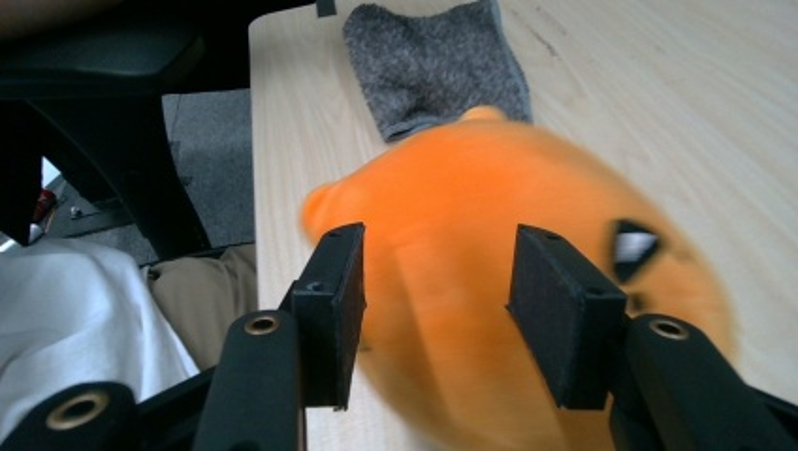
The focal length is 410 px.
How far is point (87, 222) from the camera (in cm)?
119.7
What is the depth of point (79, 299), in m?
0.273
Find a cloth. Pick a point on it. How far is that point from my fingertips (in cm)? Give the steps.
Where the fingertips would meet: pixel (431, 249), depth: about 11.2 cm
Cloth: pixel (435, 66), depth: about 28.6 cm
Forward = object depth - fingertip depth = 28.6 - 11.2 = 17.4 cm
Right of the fingertips: about 1.7 cm
Down from the fingertips: about -11.8 cm
Total distance = sqrt(forward^2 + right^2 + down^2) = sqrt(17.4^2 + 1.7^2 + (-11.8)^2) = 21.1 cm
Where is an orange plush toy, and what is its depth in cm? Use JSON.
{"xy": [456, 188], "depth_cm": 13.4}
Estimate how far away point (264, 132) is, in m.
0.326
